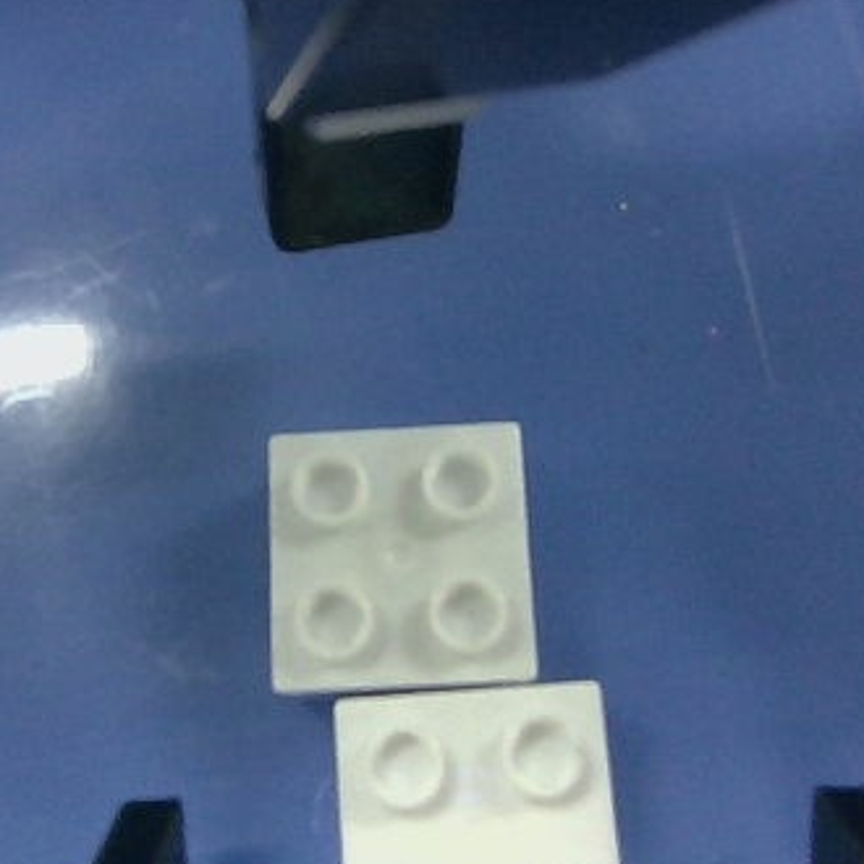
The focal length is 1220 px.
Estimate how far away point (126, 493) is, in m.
0.173
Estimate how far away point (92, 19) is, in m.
0.194
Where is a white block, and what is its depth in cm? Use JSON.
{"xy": [477, 794], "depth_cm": 14.2}
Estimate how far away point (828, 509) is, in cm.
16.8
